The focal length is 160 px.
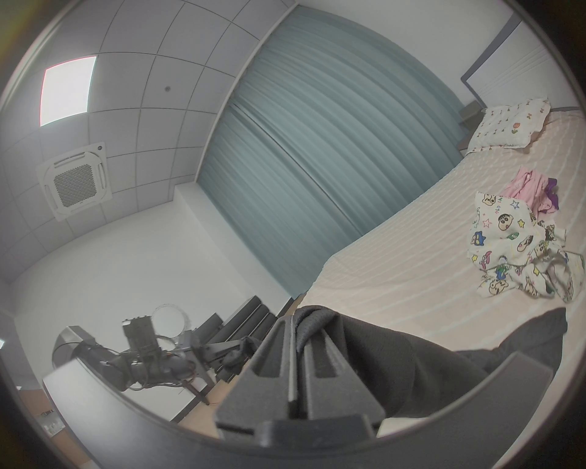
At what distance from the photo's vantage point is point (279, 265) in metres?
2.494

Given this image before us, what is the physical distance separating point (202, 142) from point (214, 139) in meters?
0.199

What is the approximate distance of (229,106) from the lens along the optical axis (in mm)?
1794

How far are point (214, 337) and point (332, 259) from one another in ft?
5.572

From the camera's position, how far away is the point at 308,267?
2.226 m

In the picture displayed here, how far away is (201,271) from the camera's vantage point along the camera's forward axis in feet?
7.650

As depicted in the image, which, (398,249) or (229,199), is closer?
(398,249)

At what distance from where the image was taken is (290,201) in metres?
1.955

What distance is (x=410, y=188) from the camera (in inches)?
49.71

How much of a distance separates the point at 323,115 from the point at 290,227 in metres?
1.396

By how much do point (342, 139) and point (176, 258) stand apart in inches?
110.99

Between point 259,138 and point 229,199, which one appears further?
point 229,199

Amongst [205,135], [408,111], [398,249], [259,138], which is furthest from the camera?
[205,135]

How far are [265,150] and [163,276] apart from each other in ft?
7.572

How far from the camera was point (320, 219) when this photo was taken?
1855mm

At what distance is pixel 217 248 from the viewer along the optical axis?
2.354 m

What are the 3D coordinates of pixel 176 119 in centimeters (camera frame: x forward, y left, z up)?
(147.0, 149.9, 148.9)

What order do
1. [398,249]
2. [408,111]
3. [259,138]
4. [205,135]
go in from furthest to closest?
[205,135] > [259,138] > [408,111] > [398,249]

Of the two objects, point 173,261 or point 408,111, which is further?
point 173,261

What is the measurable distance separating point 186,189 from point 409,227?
3.224 meters

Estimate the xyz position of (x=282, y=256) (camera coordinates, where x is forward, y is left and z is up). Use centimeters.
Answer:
(238.3, 15.3, -32.2)

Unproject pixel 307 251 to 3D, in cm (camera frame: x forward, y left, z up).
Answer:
(212.5, -20.6, -22.1)

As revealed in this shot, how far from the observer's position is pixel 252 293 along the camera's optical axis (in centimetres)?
234.5
